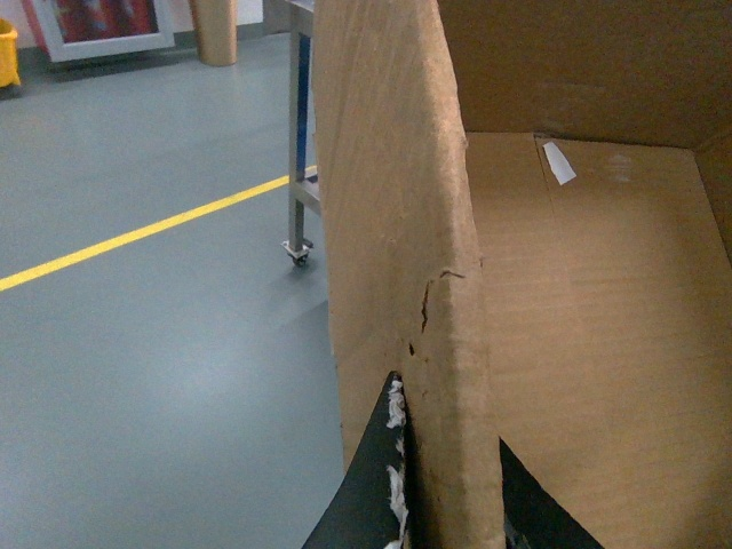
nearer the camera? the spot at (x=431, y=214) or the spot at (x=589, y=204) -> The spot at (x=431, y=214)
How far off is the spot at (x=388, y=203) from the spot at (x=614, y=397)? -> Around 0.233m
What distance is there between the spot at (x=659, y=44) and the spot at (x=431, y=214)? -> Around 0.259m
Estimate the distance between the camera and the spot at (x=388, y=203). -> Around 0.101m
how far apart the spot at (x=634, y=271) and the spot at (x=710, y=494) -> Around 0.139m
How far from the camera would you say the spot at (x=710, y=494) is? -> Around 0.270m
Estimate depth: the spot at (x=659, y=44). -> Around 0.251m
